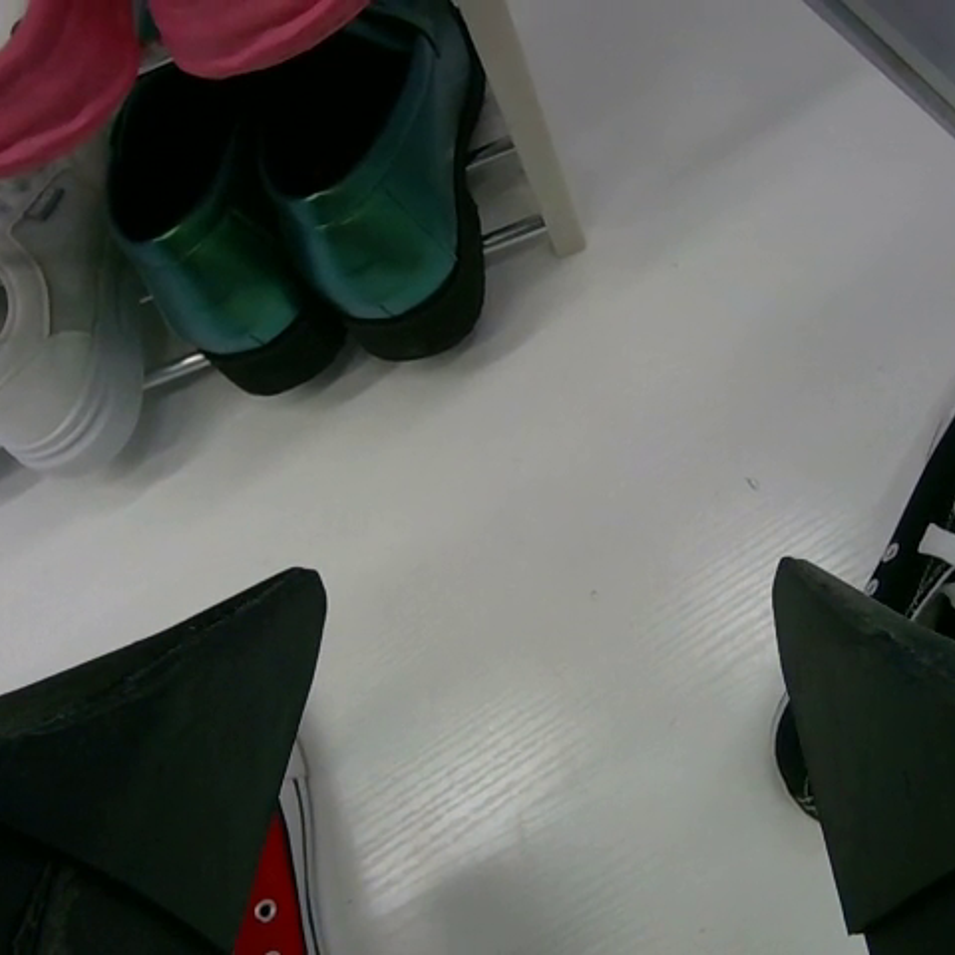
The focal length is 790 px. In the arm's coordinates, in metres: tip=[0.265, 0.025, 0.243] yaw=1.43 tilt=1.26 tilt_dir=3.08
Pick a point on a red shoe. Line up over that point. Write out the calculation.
Red shoe: pixel (279, 924)
Where the gripper would land: (683, 705)
Error right in the image ≈ -0.166 m
Error up in the image ≈ -0.085 m
Image right, in the arm's axes = (cos(yaw), sin(yaw)) = (cos(1.43), sin(1.43)) = (0.140, 0.990)
Image up, in the arm's axes = (-sin(yaw), cos(yaw)) = (-0.990, 0.140)
Move = error right × image right + error up × image up = -0.166 × (0.140, 0.990) + (-0.085) × (-0.990, 0.140) = (0.061, -0.176) m
Target = tip + move = (0.265, 0.025) + (0.061, -0.176) = (0.326, -0.151) m
Length of the move = √(0.061² + (-0.176)²) = 0.186 m
Lined up to begin with (within 0.02 m)? 0.186 ≥ 0.02, so no
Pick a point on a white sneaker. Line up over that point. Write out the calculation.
White sneaker: pixel (40, 313)
Where the gripper would land: (683, 705)
Error right in the image ≈ -0.284 m
Error up in the image ≈ 0.181 m
Image right, in the arm's axes = (cos(yaw), sin(yaw)) = (cos(1.43), sin(1.43)) = (0.140, 0.990)
Image up, in the arm's axes = (-sin(yaw), cos(yaw)) = (-0.990, 0.140)
Move = error right × image right + error up × image up = -0.284 × (0.140, 0.990) + 0.181 × (-0.990, 0.140) = (-0.219, -0.256) m
Target = tip + move = (0.265, 0.025) + (-0.219, -0.256) = (0.046, -0.231) m
Length of the move = √((-0.219)² + (-0.256)²) = 0.337 m
Lined up to begin with (within 0.02 m)? 0.337 ≥ 0.02, so no
